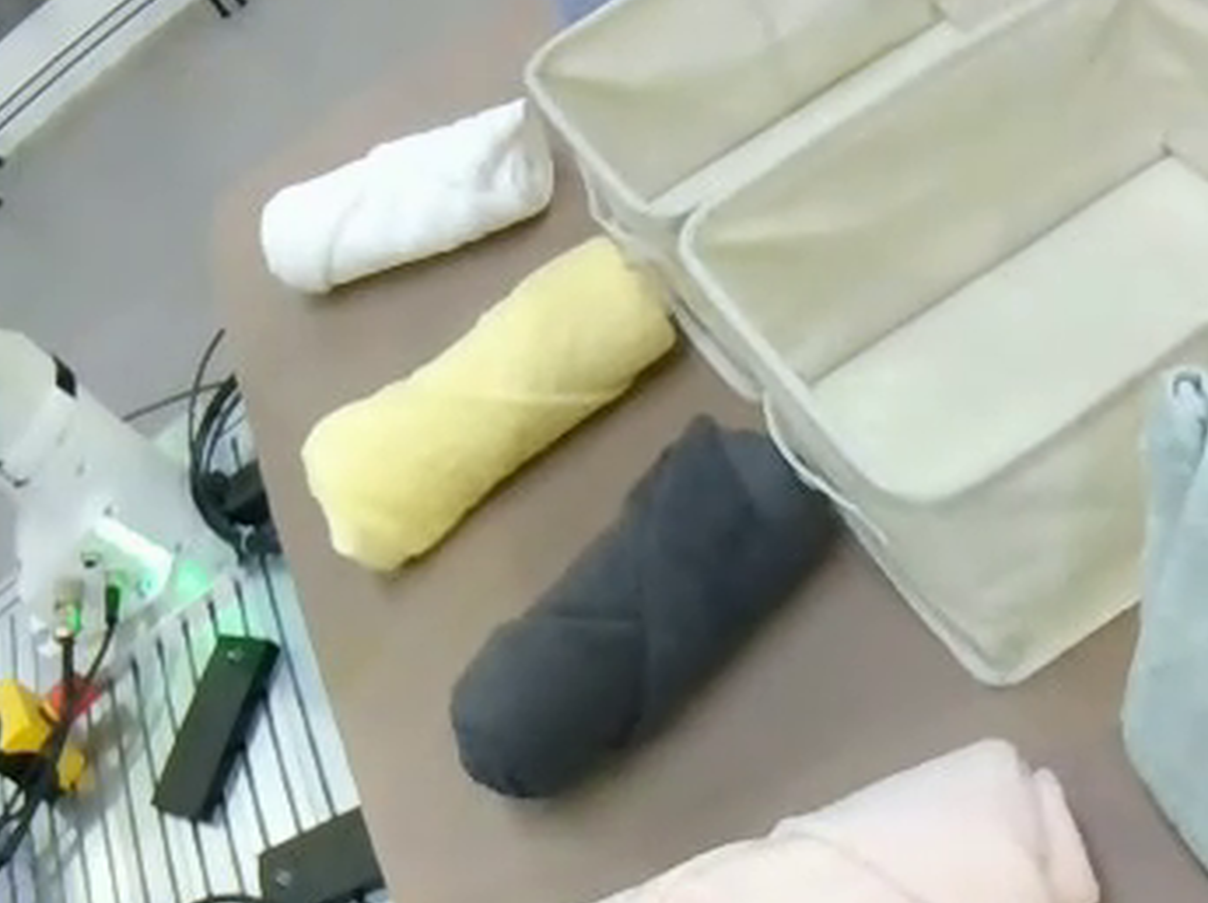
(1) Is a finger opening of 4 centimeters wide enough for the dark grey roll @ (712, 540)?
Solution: no
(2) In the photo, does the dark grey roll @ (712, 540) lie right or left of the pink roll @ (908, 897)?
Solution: left
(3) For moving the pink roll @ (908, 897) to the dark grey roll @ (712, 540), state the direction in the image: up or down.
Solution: up
